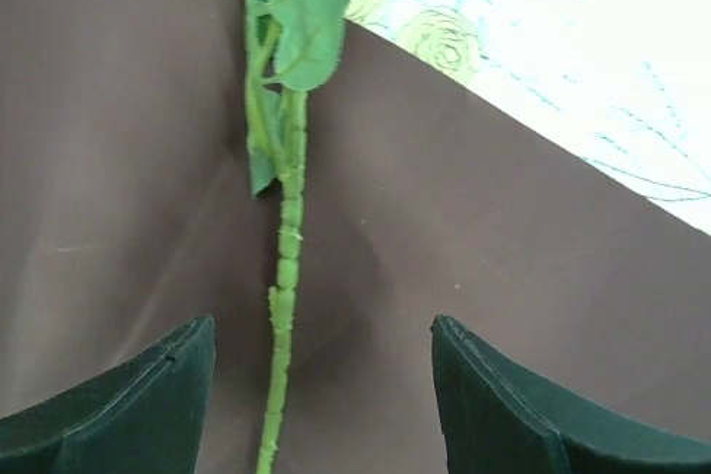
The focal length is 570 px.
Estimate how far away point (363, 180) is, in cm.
18.1
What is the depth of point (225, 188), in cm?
17.7
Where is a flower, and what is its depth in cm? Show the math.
Pixel: (440, 37)
Edges: (412, 18), (478, 61)
Apparent size = √((478 - 412)² + (61 - 18)²) = 79 px
Real size ≈ 2.5 cm
Depth = focal length · real size / apparent size = 570 · 2.5 / 79 = 18.0 cm
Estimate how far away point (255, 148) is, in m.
0.165
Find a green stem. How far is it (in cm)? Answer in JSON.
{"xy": [283, 295], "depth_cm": 17.5}
